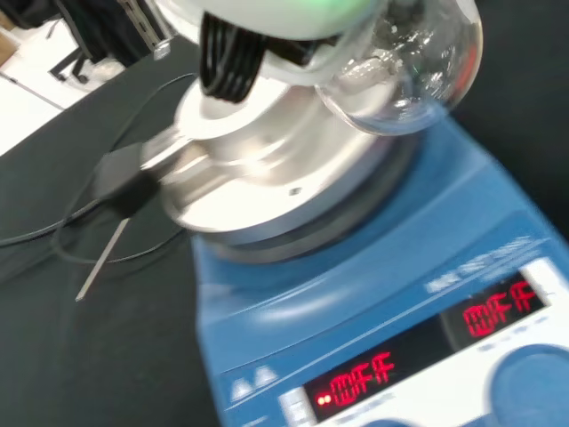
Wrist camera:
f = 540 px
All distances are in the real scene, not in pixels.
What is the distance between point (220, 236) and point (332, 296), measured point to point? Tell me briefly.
About 61 mm.

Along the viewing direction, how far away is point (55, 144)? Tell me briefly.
Around 722 mm.

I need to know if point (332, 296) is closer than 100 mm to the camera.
no

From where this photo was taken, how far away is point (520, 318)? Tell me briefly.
200 mm from the camera.

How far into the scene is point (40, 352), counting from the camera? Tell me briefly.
Roughly 434 mm from the viewpoint.

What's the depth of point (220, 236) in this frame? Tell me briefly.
I'd say 258 mm.

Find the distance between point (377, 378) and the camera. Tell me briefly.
That's 215 mm.

